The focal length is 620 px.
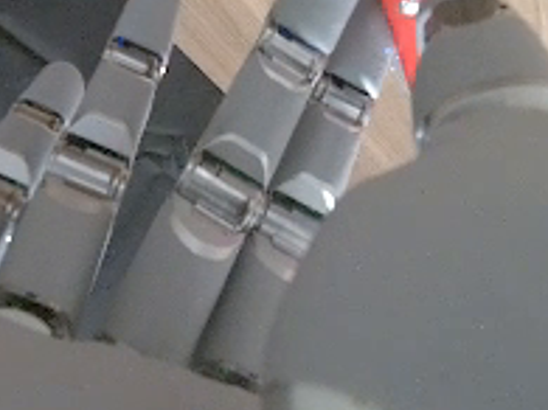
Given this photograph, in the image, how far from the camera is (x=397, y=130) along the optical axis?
16.81 inches

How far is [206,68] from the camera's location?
21.94 inches

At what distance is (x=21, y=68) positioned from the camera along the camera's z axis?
474 millimetres

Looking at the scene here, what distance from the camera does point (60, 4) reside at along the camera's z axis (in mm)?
482

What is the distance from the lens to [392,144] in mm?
451
